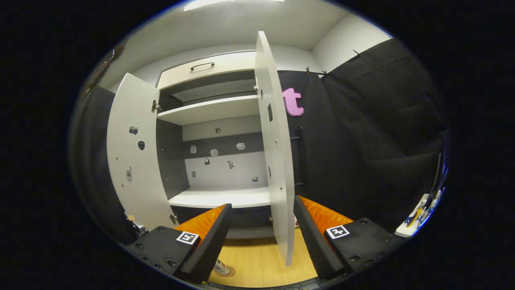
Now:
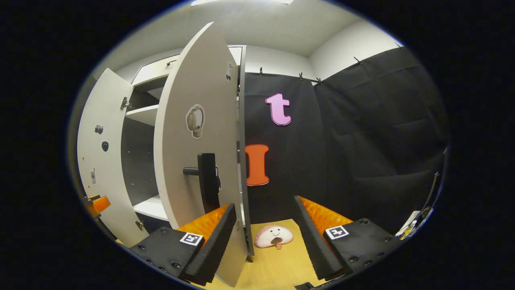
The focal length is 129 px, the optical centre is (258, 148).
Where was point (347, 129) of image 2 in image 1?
[355, 115]
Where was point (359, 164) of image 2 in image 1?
[369, 147]
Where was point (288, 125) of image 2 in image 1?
[302, 115]
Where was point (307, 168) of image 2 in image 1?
[323, 153]
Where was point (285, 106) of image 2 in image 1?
[297, 99]
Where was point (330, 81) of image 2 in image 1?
[335, 73]
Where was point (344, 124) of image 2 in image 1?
[352, 112]
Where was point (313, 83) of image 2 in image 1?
[320, 76]
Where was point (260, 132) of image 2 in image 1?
hidden
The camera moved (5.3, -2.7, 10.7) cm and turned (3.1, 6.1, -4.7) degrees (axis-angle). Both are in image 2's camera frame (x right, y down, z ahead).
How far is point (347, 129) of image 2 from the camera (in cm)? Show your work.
In image 1: (355, 115)
Lens distortion: too large to triangulate
Depth by eye ~ 81.6 cm
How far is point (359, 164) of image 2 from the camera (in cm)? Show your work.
In image 1: (369, 147)
Lens distortion: too large to triangulate
Depth by eye ~ 71.7 cm
